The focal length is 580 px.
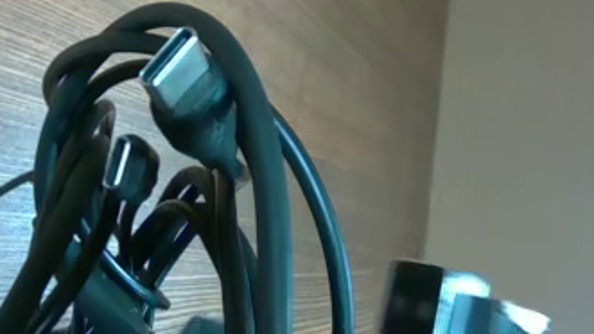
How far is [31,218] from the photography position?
1.029 feet

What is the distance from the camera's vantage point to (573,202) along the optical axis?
88.7 cm

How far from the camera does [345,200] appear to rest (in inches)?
26.88

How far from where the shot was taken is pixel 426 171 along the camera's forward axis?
37.49 inches

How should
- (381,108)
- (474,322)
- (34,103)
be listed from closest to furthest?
(474,322)
(34,103)
(381,108)

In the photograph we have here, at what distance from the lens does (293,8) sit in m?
0.55

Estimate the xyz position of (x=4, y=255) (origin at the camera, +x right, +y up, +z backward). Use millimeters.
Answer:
(-157, -48, -301)

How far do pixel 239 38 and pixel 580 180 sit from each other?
63.1cm

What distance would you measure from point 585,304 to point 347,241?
0.41m

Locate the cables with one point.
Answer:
[223, 227]

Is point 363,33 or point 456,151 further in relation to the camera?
point 456,151

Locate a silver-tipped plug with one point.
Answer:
(173, 67)

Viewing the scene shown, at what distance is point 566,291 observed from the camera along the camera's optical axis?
2.876ft

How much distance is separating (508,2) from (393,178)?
379mm

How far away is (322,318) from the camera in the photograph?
0.64 m

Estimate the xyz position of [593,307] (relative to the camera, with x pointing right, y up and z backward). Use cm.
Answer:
(42.3, -20.2, -85.9)

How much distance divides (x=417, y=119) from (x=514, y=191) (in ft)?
0.64

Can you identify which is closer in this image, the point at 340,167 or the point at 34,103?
the point at 34,103

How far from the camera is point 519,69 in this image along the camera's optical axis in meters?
0.94
